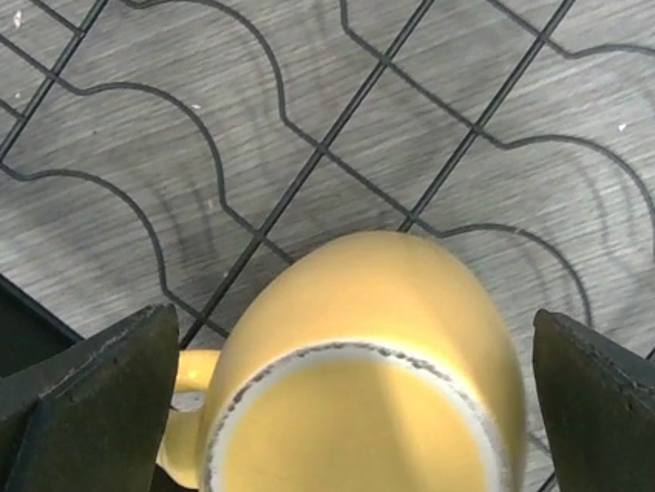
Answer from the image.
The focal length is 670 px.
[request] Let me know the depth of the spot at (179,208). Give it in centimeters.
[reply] Close to 25.1 centimeters.
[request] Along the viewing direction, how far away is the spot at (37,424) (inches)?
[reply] Depth: 3.5 inches.
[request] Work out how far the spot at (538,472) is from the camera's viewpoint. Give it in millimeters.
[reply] Approximately 229 millimeters.
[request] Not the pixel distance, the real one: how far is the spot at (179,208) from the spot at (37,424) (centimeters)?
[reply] Approximately 16.7 centimeters.
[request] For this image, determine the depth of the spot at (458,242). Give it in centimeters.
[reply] Depth: 23.7 centimeters.
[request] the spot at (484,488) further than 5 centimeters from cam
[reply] yes
